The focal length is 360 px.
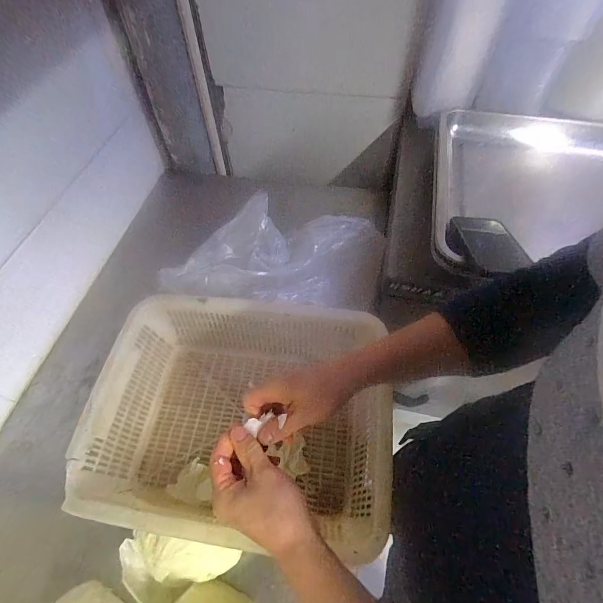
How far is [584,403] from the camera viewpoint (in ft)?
0.683

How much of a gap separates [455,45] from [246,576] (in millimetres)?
1080

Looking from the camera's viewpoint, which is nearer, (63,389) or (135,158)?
(63,389)

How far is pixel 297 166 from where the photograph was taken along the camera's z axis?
0.999 meters

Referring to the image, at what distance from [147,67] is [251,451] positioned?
78.6cm

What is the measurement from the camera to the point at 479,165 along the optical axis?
743mm

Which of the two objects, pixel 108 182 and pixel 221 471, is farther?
pixel 108 182

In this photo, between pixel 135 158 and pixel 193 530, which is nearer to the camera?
pixel 193 530

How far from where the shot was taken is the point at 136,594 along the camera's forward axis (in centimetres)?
44.7

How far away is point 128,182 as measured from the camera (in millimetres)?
929

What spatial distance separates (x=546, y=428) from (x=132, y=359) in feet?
1.713

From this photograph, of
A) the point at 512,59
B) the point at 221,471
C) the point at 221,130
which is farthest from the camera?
the point at 221,130

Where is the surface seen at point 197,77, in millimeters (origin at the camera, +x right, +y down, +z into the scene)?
(-232, -496, 775)

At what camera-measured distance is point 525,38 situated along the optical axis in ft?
2.218

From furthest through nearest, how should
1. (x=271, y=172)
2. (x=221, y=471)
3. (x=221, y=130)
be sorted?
1. (x=271, y=172)
2. (x=221, y=130)
3. (x=221, y=471)

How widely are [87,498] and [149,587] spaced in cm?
14.2

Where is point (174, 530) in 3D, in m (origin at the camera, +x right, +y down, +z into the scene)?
(-0.142, 0.256, 0.402)

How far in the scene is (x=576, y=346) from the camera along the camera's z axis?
23.2cm

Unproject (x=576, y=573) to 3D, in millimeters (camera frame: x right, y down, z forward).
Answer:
(139, 138, 190)

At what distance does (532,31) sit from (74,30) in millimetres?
834

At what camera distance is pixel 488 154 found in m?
0.718

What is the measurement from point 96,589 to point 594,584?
0.535 m

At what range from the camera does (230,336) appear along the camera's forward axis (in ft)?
2.002
